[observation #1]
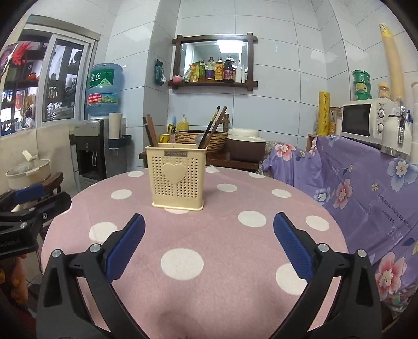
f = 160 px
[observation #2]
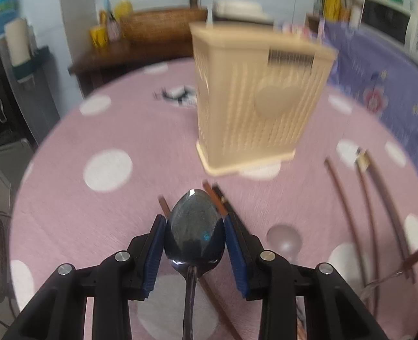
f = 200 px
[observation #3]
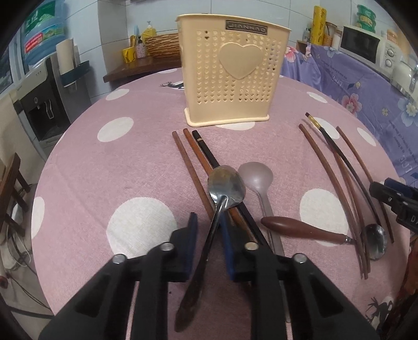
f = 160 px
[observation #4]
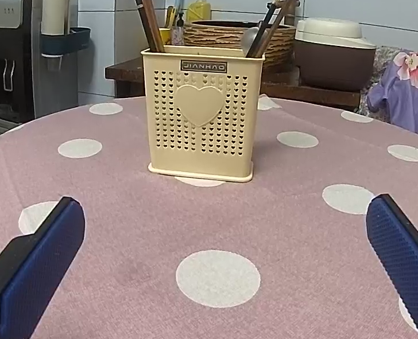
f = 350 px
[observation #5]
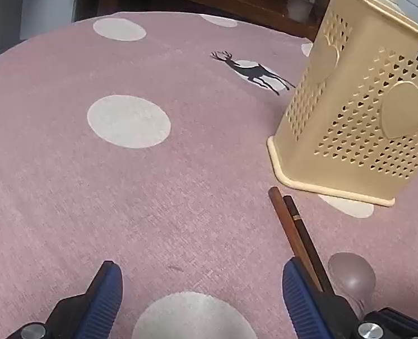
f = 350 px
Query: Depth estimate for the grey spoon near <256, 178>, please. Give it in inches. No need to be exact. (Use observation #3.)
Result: 6 in
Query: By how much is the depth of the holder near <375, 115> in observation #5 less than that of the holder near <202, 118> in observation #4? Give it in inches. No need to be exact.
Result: 7 in
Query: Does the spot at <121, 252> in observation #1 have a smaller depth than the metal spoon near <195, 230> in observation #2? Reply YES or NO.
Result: YES
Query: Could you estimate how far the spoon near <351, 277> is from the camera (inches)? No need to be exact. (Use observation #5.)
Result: 9 in
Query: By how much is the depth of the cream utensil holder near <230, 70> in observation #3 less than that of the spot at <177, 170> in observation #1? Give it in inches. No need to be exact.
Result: 8 in
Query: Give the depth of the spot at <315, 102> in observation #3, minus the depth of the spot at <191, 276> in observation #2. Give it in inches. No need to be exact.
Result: 9 in
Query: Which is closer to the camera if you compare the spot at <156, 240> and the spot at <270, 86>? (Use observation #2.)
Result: the spot at <156, 240>
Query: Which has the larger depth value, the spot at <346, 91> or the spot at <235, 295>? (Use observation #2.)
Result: the spot at <346, 91>
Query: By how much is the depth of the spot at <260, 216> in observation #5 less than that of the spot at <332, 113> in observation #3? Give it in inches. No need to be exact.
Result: 2 in
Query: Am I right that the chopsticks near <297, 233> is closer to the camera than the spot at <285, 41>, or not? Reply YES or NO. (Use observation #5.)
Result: YES
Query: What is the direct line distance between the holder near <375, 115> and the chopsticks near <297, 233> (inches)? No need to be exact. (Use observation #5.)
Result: 4 in
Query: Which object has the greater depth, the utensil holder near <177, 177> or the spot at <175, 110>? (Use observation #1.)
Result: the spot at <175, 110>
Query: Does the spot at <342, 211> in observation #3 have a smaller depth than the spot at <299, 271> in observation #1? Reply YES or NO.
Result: NO
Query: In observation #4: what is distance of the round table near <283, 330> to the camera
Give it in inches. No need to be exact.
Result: 9 in
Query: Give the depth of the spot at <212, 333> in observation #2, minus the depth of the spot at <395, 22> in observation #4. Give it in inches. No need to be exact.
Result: -41 in
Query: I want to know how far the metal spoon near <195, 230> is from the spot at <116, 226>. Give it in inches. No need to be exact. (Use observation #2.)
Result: 5 in
